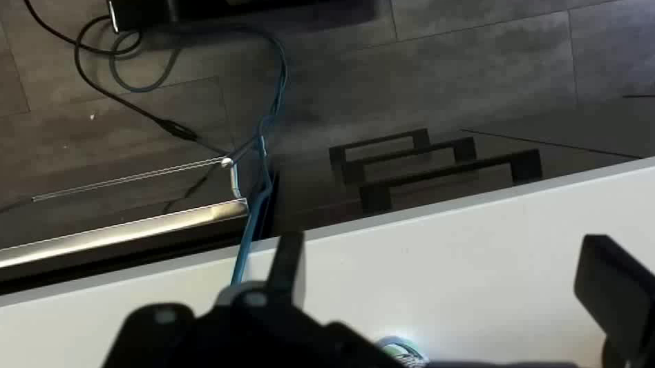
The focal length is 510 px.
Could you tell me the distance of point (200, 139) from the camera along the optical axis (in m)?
1.589

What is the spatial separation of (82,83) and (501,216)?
4.662 ft

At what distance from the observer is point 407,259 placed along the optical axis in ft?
1.694

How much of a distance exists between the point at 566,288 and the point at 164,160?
4.320 feet

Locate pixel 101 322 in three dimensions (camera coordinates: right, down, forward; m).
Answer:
(-0.225, 0.138, 0.510)

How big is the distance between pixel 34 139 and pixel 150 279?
129.2cm

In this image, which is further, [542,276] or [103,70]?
[103,70]

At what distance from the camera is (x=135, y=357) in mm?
95

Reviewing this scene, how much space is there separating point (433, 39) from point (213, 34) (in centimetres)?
67.1

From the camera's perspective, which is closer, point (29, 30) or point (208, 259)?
point (208, 259)

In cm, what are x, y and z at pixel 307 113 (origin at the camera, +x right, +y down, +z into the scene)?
(-6.0, -21.9, 158.7)

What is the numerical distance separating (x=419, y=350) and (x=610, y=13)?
1.510m

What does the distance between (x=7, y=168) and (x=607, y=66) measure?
1.899 metres

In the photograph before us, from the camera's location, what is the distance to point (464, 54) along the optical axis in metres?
1.588

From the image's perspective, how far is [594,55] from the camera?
5.276 feet

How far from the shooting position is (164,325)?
0.105 metres

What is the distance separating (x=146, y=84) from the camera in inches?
61.26

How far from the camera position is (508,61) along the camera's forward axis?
1.598 metres

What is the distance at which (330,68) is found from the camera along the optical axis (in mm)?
1573

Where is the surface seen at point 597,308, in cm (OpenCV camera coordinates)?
(7.9, 3.7, 14.4)

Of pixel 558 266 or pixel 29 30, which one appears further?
pixel 29 30
